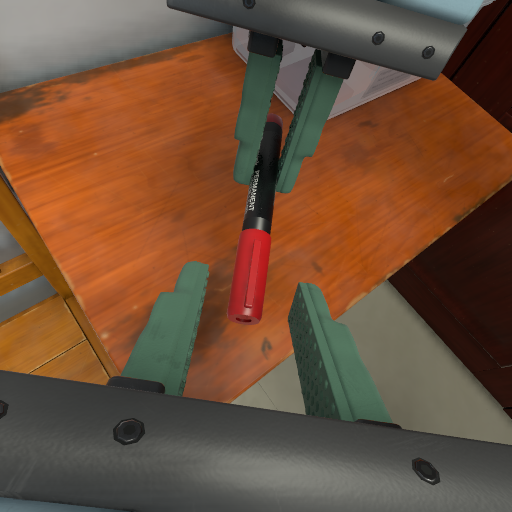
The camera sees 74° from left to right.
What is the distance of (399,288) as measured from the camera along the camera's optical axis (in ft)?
4.017

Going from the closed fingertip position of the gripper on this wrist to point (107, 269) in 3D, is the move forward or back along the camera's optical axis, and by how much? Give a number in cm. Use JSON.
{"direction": "forward", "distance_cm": 13.4}

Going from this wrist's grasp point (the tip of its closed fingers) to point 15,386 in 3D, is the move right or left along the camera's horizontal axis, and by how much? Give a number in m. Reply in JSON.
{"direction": "left", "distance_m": 0.037}

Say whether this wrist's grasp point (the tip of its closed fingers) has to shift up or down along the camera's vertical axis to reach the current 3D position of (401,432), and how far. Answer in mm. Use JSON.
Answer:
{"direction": "down", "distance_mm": 18}

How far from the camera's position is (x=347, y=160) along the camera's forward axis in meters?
0.395

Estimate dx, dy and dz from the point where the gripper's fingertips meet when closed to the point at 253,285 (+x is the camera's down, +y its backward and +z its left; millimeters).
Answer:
(-2, -10, -2)

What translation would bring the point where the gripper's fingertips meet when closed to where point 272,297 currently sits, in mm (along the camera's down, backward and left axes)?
(21, -151, -17)

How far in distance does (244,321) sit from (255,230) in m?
0.047

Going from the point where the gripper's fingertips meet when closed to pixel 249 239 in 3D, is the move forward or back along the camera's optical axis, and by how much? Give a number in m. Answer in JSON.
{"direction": "forward", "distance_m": 0.025}

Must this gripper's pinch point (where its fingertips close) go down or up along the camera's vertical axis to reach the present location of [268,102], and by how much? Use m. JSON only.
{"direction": "up", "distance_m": 0.091}

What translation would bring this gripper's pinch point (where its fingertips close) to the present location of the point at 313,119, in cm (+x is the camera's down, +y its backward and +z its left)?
(-8.4, -1.8, -3.1)

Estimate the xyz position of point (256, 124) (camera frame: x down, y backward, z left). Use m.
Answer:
(-0.067, -0.175, 0.000)

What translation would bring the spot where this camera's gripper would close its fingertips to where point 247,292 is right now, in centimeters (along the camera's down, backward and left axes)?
(0.1, -0.8, 0.1)

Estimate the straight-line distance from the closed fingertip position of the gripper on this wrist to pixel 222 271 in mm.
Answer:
155

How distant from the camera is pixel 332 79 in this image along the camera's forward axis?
15.5cm

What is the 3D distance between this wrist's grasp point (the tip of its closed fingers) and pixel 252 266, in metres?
0.018

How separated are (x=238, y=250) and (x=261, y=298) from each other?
2.9 centimetres

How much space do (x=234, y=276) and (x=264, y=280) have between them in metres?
0.015

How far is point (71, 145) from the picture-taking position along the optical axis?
334 mm

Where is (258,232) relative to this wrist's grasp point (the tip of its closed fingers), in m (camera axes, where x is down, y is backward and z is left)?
(-0.028, -0.027, -0.004)
